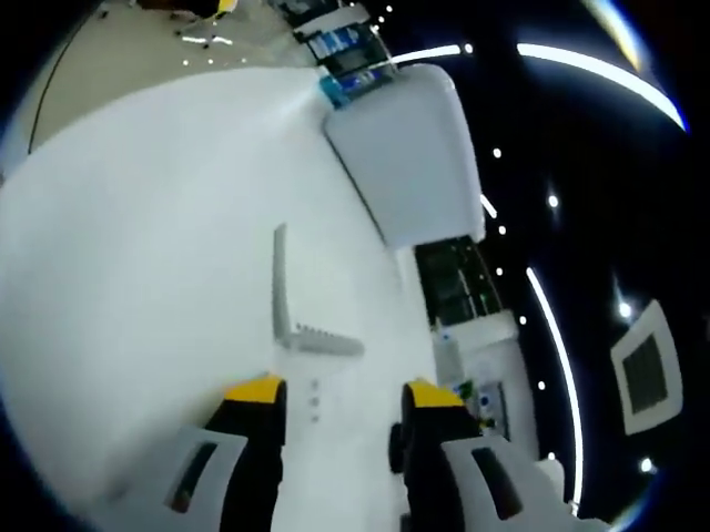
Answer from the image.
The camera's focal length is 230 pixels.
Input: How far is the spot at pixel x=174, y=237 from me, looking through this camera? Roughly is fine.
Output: 8 cm
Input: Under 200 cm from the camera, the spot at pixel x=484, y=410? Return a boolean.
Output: false
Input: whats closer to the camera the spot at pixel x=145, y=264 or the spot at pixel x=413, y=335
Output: the spot at pixel x=145, y=264
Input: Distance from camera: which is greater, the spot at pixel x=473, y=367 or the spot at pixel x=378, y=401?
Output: the spot at pixel x=473, y=367
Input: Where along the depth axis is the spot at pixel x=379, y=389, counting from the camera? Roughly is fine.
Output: 26 cm
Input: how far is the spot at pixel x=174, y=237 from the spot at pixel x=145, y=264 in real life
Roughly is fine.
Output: 2 cm
